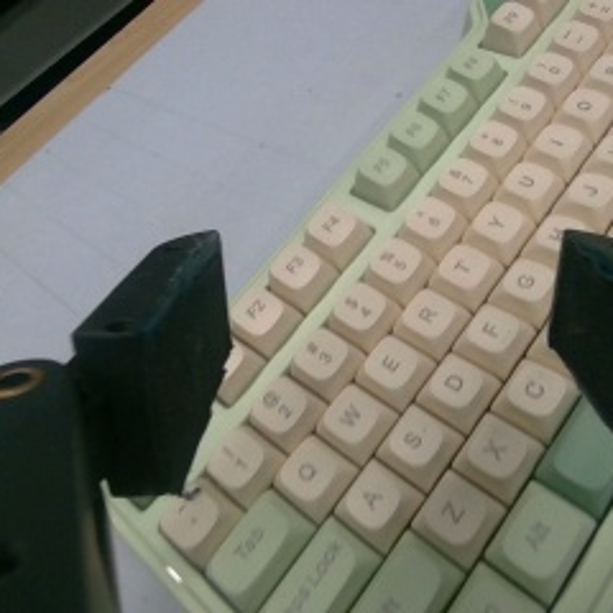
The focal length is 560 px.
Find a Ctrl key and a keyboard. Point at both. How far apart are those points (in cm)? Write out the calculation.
Ctrl key: pixel (261, 545), depth: about 14.3 cm
Keyboard: pixel (412, 484), depth: about 14.4 cm
Gap in the image plane: about 4.2 cm
Depth gap = 14.4 - 14.3 = 0.1 cm
Distance = sqrt(gap in the image plane^2 + depth gap^2) = sqrt(4.2^2 + 0.1^2) = 4.2 cm
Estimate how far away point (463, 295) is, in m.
0.17
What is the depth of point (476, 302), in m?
0.17
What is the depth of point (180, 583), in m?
0.15
